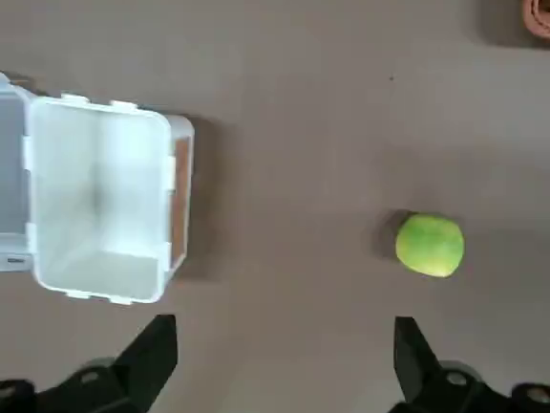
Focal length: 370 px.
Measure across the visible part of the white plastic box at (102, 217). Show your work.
True span ≈ 22.3 cm
Edges: (98, 296), (110, 102)
Apparent span = √((110 − 98)² + (296 − 102)²) = 194 px
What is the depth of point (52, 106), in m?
0.398
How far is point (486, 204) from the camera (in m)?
0.496
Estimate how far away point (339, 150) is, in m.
0.483
